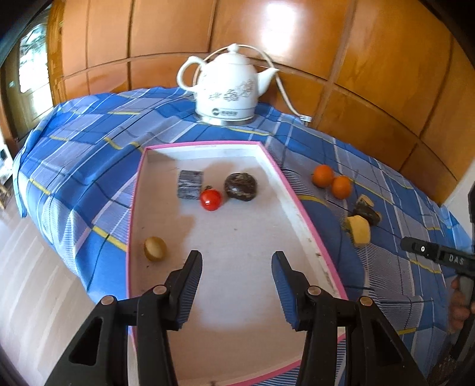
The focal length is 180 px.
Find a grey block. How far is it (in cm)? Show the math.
Location: (190, 183)
Opposite edges: (188, 199), (191, 170)
Size in pixels = √((191 − 188)² + (199 − 170)²) = 29 px
Actual size ≈ 3.5 cm
Depth = focal length × actual size / size in pixels = 180 × 3.5 / 29 = 21.7 cm
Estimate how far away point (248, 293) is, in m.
0.161
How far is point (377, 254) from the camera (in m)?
0.218
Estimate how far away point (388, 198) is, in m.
0.331
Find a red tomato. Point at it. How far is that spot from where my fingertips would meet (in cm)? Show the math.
Where the fingertips would meet: pixel (235, 254), depth ≈ 13.1 cm
Red tomato: pixel (211, 199), depth ≈ 20.6 cm
Forward = object depth − fingertip depth = 20.6 − 13.1 = 7.5 cm
Right of the fingertips ≈ -2.8 cm
Down from the fingertips ≈ -4.4 cm
Distance = √(forward² + right² + down²) = √(7.5² + (-2.8)² + (-4.4)²) = 9.1 cm
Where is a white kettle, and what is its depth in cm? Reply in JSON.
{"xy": [227, 87], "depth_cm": 32.3}
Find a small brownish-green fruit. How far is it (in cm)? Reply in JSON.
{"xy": [155, 249], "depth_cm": 15.9}
